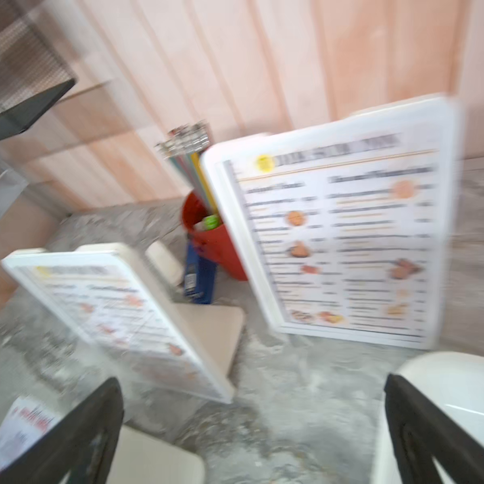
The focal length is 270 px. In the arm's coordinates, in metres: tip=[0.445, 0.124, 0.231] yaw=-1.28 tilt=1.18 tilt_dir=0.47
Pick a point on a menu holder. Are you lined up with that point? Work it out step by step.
Menu holder: pixel (171, 341)
Going straight down, the gripper lands at: (351, 444)
Offset right in the picture ≈ -0.136 m
Offset up in the picture ≈ 0.070 m
Picture right, in the arm's axes = (cos(yaw), sin(yaw)) = (cos(-1.28), sin(-1.28)) = (0.287, -0.958)
Picture up, in the arm's axes = (-sin(yaw), cos(yaw)) = (0.958, 0.287)
Move = offset right * picture right + offset up * picture up = -0.136 * (0.287, -0.958) + 0.070 * (0.958, 0.287) = (0.028, 0.150) m
Target = tip + move = (0.445, 0.124) + (0.028, 0.150) = (0.473, 0.274) m
Length of the move = sqrt(0.028^2 + 0.150^2) = 0.153 m
Lined up (within 0.02 m)? 0.153 >= 0.02, so no
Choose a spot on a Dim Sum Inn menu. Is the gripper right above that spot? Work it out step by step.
Dim Sum Inn menu: pixel (337, 195)
Going straight down, the gripper lands at: (351, 444)
Offset right in the picture ≈ 0.042 m, ignoring height (the point only appears left of the landing spot because of the viewpoint)
Offset up in the picture ≈ 0.130 m
Picture right, in the arm's axes = (cos(yaw), sin(yaw)) = (cos(-1.28), sin(-1.28)) = (0.287, -0.958)
Picture up, in the arm's axes = (-sin(yaw), cos(yaw)) = (0.958, 0.287)
Move = offset right * picture right + offset up * picture up = 0.042 * (0.287, -0.958) + 0.130 * (0.958, 0.287) = (0.137, -0.003) m
Target = tip + move = (0.445, 0.124) + (0.137, -0.003) = (0.582, 0.121) m
Length of the move = sqrt(0.137^2 + (-0.003)^2) = 0.137 m
Lined up (within 0.02 m)? 0.137 >= 0.02, so no
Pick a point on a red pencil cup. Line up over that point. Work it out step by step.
Red pencil cup: pixel (213, 246)
Going straight down, the gripper lands at: (351, 444)
Offset right in the picture ≈ -0.114 m
Offset up in the picture ≈ 0.183 m
Picture right, in the arm's axes = (cos(yaw), sin(yaw)) = (cos(-1.28), sin(-1.28)) = (0.287, -0.958)
Picture up, in the arm's axes = (-sin(yaw), cos(yaw)) = (0.958, 0.287)
Move = offset right * picture right + offset up * picture up = -0.114 * (0.287, -0.958) + 0.183 * (0.958, 0.287) = (0.143, 0.162) m
Target = tip + move = (0.445, 0.124) + (0.143, 0.162) = (0.588, 0.286) m
Length of the move = sqrt(0.143^2 + 0.162^2) = 0.216 m
Lined up already (within 0.02 m)? 0.216 >= 0.02, so no
